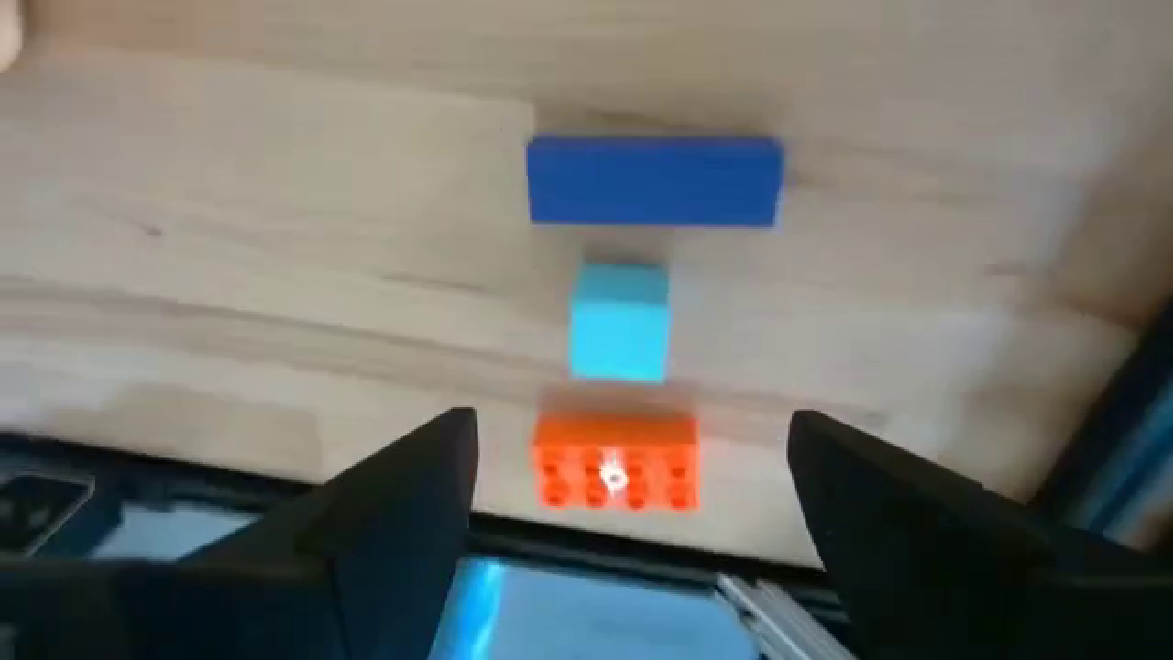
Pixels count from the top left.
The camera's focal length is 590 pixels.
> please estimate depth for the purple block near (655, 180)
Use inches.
Approximately 6.9 inches.
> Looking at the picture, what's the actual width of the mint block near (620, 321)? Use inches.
It measures about 1.2 inches.
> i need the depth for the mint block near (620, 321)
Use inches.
Depth: 7.3 inches.
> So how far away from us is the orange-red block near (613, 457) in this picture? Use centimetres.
Roughly 22.8 centimetres from the viewpoint.
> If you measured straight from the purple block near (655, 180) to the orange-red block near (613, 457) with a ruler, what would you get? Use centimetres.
Around 10.8 centimetres, point to point.
